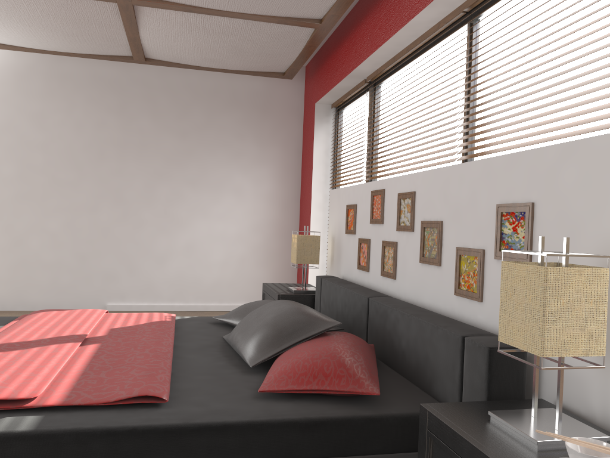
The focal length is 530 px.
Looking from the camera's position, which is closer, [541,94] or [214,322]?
[541,94]

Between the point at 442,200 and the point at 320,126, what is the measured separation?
9.71 ft

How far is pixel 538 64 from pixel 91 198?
14.0 ft

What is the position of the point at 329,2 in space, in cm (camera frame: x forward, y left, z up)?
(343, -16, 147)

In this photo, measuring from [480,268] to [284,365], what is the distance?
2.71 feet

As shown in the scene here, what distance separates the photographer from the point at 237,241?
547 cm

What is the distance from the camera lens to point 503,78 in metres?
2.51

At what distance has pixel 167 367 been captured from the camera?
2059 mm

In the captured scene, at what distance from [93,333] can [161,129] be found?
3.08m

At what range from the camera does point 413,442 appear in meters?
1.74

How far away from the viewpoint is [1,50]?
4.94 meters

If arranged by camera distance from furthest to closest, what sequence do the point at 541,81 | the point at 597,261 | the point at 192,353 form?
the point at 192,353, the point at 541,81, the point at 597,261

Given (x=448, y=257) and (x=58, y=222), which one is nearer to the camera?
(x=448, y=257)

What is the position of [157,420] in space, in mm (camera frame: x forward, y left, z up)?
(1596, 445, -579)

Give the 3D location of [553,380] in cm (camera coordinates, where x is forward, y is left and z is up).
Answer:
(161, -76, -46)

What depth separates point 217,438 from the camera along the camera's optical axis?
1.59m

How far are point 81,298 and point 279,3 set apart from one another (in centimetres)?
339

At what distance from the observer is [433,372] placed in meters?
1.97

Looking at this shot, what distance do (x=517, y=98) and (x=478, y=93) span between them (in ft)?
1.49

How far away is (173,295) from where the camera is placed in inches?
210

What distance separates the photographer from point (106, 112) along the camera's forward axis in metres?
5.16

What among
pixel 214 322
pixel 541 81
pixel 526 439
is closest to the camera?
pixel 526 439

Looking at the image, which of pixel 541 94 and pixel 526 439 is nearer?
pixel 526 439
